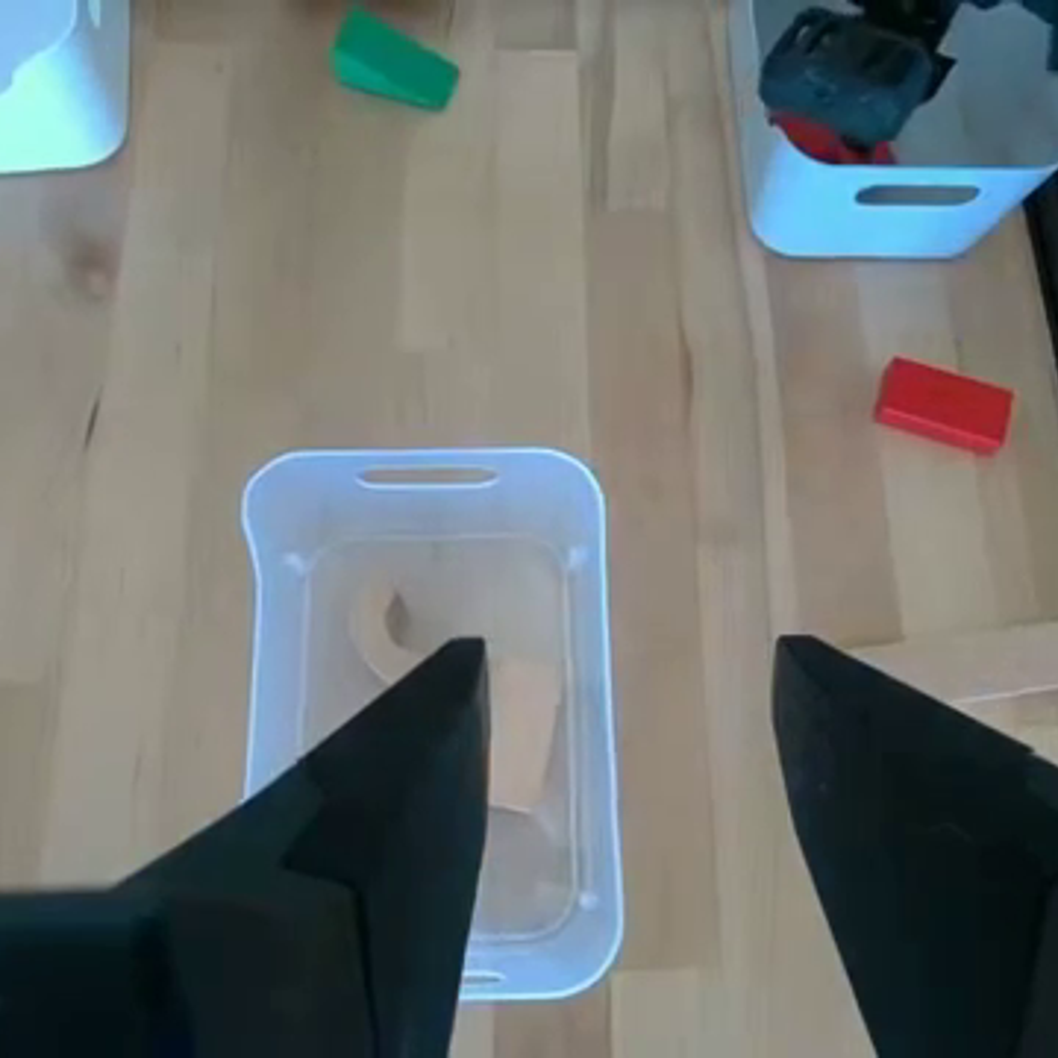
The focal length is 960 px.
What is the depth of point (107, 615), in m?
0.429
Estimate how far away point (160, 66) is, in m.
0.522
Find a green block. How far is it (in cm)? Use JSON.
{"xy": [386, 63], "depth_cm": 50.8}
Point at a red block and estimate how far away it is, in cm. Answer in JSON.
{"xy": [941, 407], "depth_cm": 46.3}
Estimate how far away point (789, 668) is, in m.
0.103
